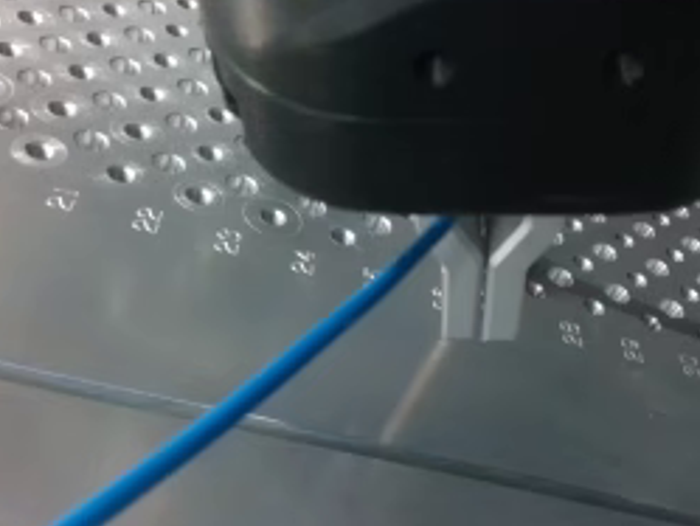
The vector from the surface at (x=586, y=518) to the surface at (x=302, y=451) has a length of 6.8 centimeters.
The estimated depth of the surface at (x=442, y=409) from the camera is 20.3 centimeters.
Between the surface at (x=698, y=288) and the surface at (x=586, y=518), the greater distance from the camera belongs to the surface at (x=698, y=288).
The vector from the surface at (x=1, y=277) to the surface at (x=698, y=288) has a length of 21.1 centimeters.
